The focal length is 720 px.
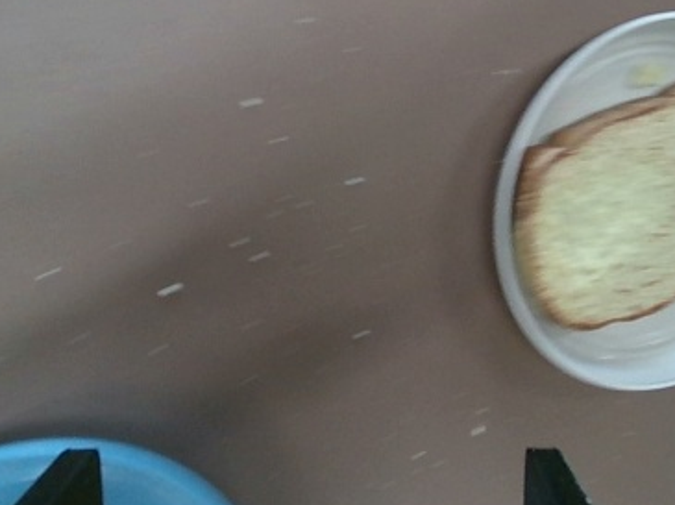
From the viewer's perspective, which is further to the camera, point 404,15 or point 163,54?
point 404,15

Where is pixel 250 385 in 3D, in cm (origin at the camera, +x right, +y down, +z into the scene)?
(-4.2, 6.4, 35.9)

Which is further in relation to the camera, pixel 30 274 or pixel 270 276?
pixel 270 276

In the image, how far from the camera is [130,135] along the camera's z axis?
315mm

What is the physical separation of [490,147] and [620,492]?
23.1 cm

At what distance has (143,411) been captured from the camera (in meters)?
0.349

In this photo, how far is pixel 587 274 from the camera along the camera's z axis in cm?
36.7

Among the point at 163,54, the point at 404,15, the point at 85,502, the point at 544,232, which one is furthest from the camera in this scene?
the point at 544,232

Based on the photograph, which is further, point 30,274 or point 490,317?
point 490,317

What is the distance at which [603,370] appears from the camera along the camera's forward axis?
1.269 feet

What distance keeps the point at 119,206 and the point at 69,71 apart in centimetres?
6.2

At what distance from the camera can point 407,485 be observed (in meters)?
0.396

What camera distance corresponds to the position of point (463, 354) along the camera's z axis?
1.261 feet

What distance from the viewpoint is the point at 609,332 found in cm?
39.3

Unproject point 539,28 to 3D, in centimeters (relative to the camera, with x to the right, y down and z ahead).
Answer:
(10.1, -11.2, 34.7)

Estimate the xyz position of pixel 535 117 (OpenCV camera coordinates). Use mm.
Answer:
(96, -66, 341)

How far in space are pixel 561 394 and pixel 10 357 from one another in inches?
11.22

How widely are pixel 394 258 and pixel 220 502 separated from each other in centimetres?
14.2

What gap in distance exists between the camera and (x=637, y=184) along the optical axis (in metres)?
0.369

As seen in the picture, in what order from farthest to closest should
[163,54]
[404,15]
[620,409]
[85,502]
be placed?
[620,409]
[404,15]
[163,54]
[85,502]

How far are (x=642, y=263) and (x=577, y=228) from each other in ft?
0.149

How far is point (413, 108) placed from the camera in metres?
0.343

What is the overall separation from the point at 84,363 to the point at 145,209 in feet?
0.250
